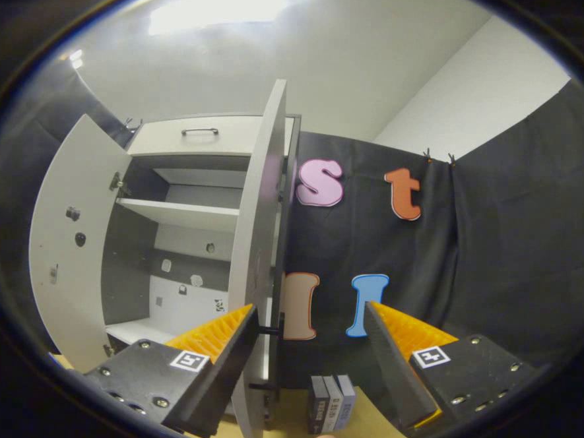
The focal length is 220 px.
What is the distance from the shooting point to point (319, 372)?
2.153ft

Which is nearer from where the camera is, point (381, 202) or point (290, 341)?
point (290, 341)

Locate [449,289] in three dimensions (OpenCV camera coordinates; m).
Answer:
(0.673, 0.351, 0.684)

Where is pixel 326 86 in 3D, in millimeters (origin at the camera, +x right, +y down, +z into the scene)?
(258, -1211, 1379)

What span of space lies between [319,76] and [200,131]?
1321mm

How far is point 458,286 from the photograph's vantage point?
0.653 meters

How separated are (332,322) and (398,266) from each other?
14.37 inches

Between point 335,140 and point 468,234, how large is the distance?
790 mm

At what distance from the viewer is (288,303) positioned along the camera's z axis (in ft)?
2.377

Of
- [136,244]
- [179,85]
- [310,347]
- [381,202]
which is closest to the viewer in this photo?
[136,244]

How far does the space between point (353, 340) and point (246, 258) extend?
78.2 centimetres

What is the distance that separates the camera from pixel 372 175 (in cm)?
86.6

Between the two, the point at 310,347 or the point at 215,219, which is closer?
the point at 215,219

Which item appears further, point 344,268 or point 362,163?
point 362,163

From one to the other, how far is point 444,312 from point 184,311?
3.552ft

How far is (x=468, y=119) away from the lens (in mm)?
726

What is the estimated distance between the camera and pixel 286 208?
1.500ft

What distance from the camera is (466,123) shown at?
74.2cm

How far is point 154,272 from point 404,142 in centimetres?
184.0

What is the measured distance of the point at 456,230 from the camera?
0.757 meters

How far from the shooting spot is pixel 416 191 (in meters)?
0.841

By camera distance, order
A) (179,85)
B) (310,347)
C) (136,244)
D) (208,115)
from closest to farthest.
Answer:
(208,115)
(136,244)
(310,347)
(179,85)

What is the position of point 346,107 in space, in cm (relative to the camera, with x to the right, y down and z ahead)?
(46.1, -112.2, 159.4)
